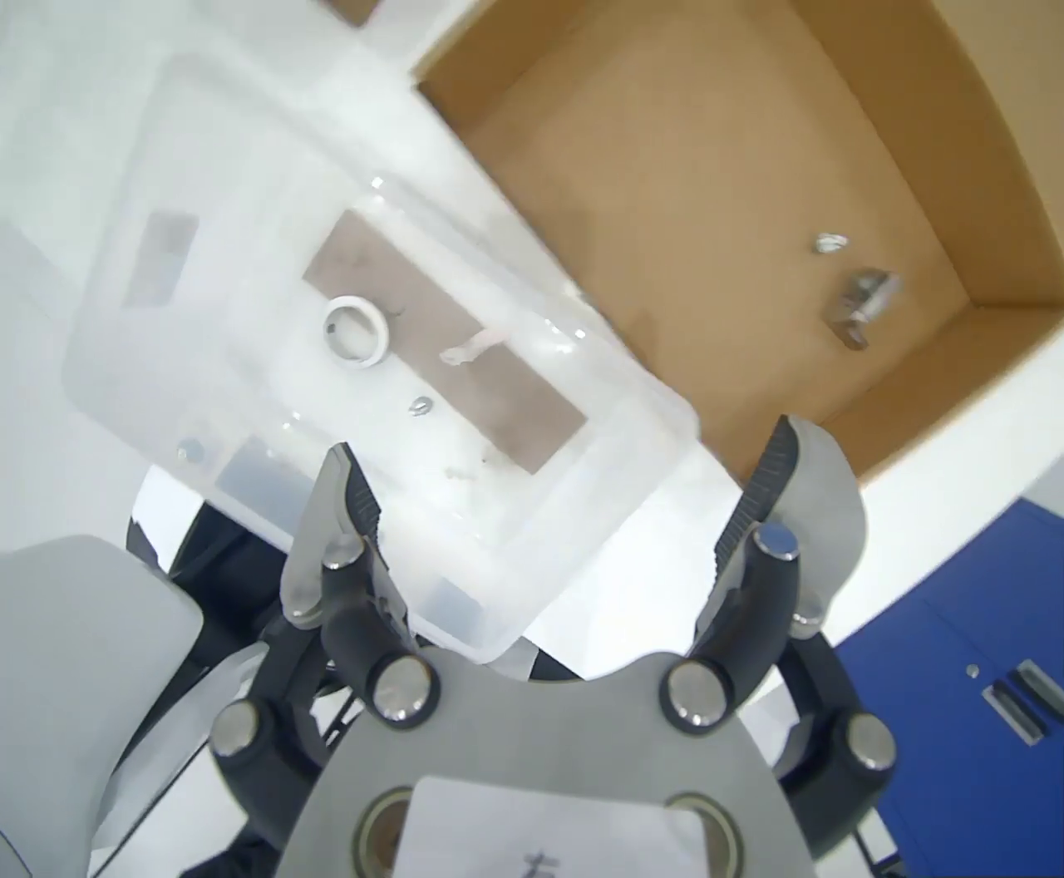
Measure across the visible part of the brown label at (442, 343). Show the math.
Physical span ≈ 21.8 cm
Opposite edges: (325, 241), (560, 447)
Apparent span = √((560 - 325)² + (447 - 241)²) = 313 px
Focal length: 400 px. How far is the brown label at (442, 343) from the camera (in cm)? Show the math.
Distance = focal length · physical span / apparent span = 400 · 21.8 / 313 = 27.9 cm
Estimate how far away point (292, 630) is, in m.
0.083
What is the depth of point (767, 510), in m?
0.087
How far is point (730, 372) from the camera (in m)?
0.279
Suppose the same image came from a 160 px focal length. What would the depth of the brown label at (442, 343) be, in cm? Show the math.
Distance = focal length · physical span / apparent span = 160 · 21.8 / 313 = 11.1 cm
